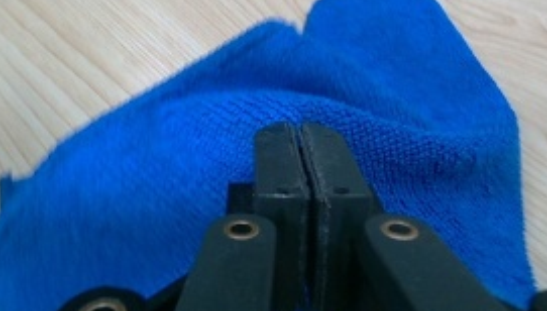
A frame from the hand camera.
- farther from camera (pixel x=225, y=267 vs the cloth at pixel x=396, y=91): the cloth at pixel x=396, y=91
- farther of pixel x=354, y=275 and pixel x=485, y=209: pixel x=485, y=209
- camera-to-pixel x=537, y=97 distance: 18.7 cm
